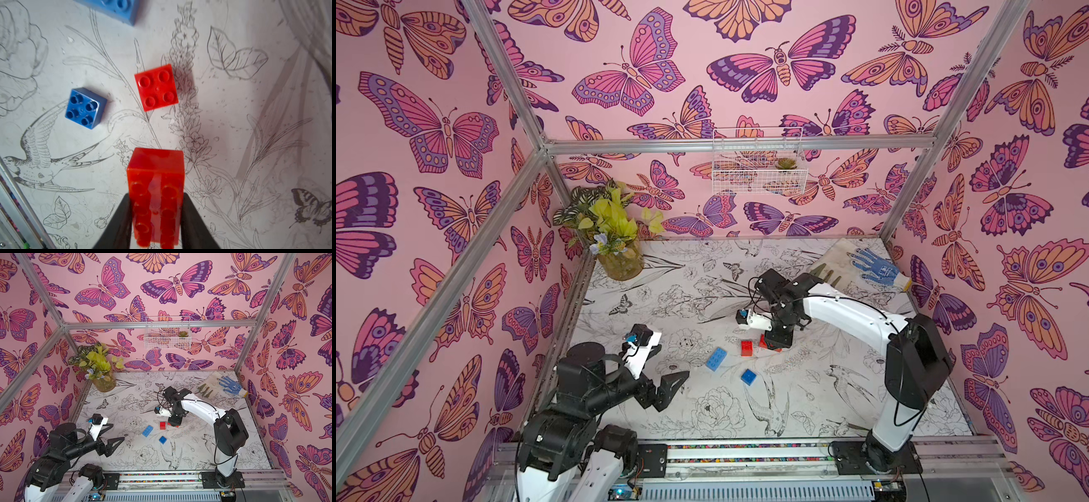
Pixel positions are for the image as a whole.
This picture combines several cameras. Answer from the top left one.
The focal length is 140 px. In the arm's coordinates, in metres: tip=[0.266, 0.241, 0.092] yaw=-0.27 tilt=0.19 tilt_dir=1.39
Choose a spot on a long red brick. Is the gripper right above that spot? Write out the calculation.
Long red brick: at (154, 170)
Where the gripper would land: (156, 202)
Gap right in the picture: about -0.001 m
Gap up in the picture: about 0.031 m
Picture right, in the arm's axes = (cos(yaw), sin(yaw)) = (cos(-0.27), sin(-0.27)) = (0.964, -0.267)
Picture up, in the arm's axes = (-sin(yaw), cos(yaw)) = (0.267, 0.964)
Move = gap right * picture right + gap up * picture up = -0.001 * (0.964, -0.267) + 0.031 * (0.267, 0.964) = (0.007, 0.030) m
Goal = tip + move = (0.266, 0.241) + (0.007, 0.030) = (0.273, 0.271) m
Distance to move = sqrt(0.007^2 + 0.030^2) = 0.031 m
Lined up (within 0.02 m)? 0.031 >= 0.02, so no
